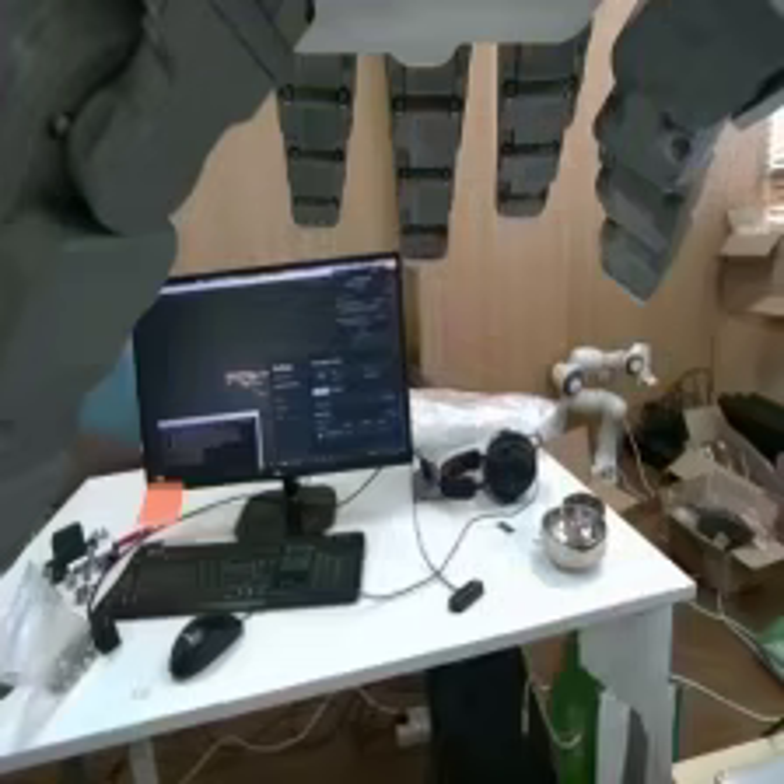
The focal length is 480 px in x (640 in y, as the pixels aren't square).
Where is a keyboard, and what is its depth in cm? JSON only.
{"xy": [159, 582], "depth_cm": 82.1}
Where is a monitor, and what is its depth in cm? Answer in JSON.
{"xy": [295, 372], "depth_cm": 95.6}
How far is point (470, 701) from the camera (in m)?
0.934
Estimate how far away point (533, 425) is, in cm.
112.7
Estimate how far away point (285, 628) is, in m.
0.728
